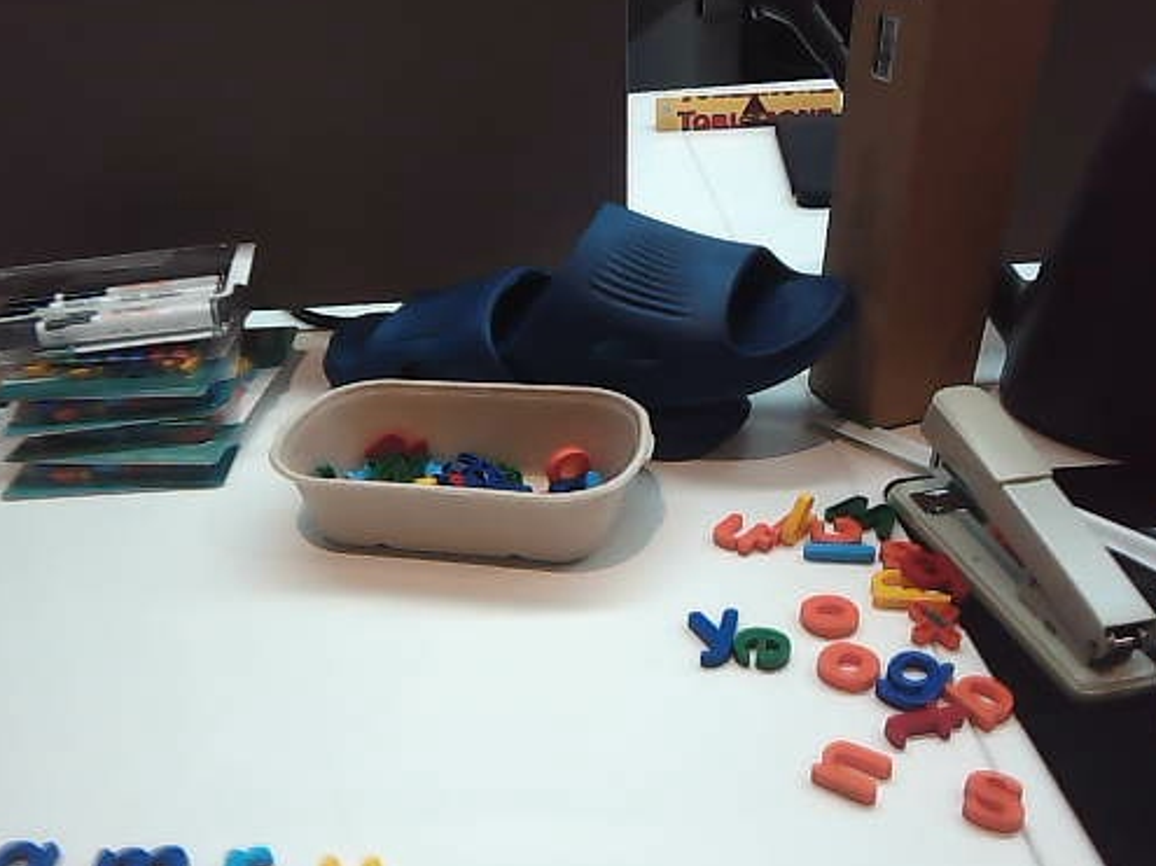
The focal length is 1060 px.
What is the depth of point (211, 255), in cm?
68.9
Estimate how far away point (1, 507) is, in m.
0.605
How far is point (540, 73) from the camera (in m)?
0.662
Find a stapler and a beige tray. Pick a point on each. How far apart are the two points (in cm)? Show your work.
Stapler: pixel (993, 510), depth ≈ 45.9 cm
Beige tray: pixel (510, 423), depth ≈ 57.8 cm
Gap across the image ≈ 21.2 cm
Depth gap = 57.8 − 45.9 = 11.9 cm
Straight-line distance = √(gap across the image² + depth gap²) = √(21.2² + 11.9²) = 24.3 cm
